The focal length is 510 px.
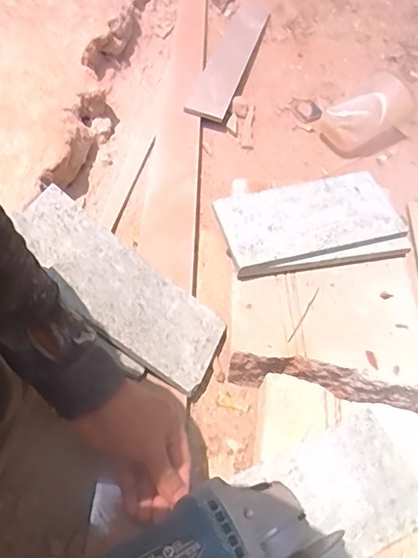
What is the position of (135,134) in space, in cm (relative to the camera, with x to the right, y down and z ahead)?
(-10.9, -21.4, 75.3)

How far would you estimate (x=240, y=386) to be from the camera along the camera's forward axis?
22.81 inches

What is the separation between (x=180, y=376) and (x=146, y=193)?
10.74 inches

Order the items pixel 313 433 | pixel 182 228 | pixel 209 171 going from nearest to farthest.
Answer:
pixel 313 433, pixel 182 228, pixel 209 171

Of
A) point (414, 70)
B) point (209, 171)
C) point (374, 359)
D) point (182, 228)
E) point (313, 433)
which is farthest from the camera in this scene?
point (414, 70)

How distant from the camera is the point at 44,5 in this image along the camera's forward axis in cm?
80.6

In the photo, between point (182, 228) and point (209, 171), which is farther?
point (209, 171)

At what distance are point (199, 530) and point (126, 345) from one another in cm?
22.6

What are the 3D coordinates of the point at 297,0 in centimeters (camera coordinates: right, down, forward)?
(16.8, -52.9, 96.7)

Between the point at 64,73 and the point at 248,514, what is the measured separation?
0.631 m

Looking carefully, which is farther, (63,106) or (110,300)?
(63,106)

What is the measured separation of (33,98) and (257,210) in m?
0.357

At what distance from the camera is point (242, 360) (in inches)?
20.75

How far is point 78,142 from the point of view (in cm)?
68.5

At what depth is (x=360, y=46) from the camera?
92.5cm

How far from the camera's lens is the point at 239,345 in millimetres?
521

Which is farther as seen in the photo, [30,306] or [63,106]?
[63,106]

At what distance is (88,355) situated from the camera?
392mm

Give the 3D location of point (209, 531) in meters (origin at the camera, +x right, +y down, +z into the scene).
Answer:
(0.000, 0.164, 0.338)

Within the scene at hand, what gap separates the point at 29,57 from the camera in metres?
0.734

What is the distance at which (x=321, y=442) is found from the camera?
464 mm

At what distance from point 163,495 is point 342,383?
220mm

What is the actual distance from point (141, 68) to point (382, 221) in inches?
19.43
